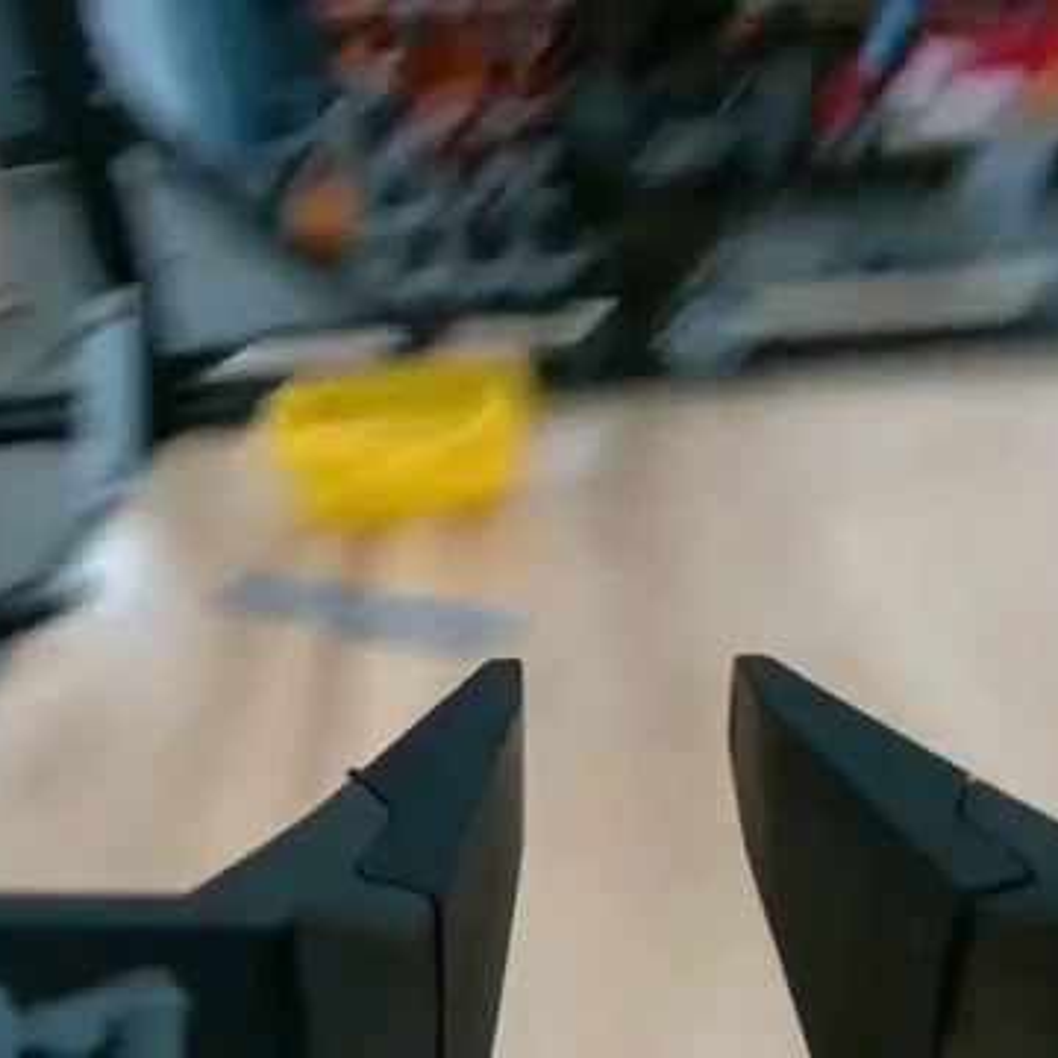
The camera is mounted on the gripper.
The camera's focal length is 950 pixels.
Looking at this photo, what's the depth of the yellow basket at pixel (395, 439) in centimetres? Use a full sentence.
The photo places the yellow basket at pixel (395, 439) at a depth of 55.3 cm.

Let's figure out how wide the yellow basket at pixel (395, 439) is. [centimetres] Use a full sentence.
In reality, the yellow basket at pixel (395, 439) is 14.8 cm wide.

